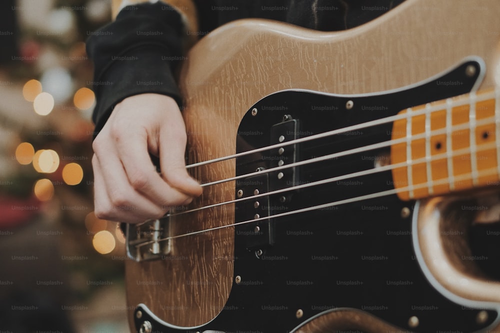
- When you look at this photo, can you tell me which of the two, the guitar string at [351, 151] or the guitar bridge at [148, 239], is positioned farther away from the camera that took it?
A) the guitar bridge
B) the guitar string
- A)
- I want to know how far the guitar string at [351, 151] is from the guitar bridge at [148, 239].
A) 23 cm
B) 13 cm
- A)
